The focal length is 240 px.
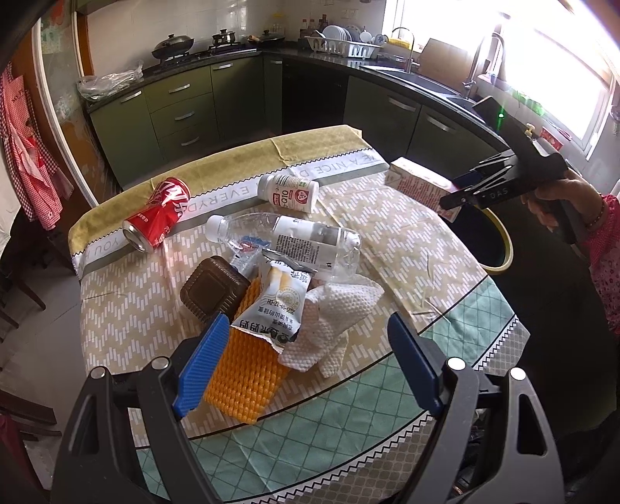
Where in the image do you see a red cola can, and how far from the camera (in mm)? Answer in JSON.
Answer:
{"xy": [157, 215], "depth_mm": 266}

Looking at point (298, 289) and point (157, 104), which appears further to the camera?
point (157, 104)

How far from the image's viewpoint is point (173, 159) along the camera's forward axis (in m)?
1.455

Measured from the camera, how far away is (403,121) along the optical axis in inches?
30.05

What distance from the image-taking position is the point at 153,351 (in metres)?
0.214

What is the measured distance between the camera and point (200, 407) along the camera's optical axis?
0.187 m

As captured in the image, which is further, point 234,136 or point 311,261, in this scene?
point 234,136

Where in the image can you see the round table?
(446,349)

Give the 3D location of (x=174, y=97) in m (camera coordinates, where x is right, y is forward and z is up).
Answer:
(-0.864, 1.112, 1.012)

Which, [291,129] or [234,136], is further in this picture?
[234,136]

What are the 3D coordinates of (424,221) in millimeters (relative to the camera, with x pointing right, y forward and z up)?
(189, 351, 52)

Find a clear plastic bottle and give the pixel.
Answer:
(295, 240)

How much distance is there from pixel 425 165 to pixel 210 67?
141.9 cm

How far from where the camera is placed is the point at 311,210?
0.324 meters

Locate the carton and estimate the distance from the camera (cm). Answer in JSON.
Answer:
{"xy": [417, 182], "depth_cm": 27.8}

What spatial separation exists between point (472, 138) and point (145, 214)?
34.08 inches

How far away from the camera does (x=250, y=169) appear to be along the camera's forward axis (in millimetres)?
397

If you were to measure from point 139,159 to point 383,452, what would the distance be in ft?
6.169

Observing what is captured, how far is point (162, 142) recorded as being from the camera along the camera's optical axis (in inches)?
51.03

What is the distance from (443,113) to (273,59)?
3.860ft

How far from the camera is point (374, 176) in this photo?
0.409 metres

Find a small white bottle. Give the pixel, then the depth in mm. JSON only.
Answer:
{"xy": [289, 193], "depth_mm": 313}
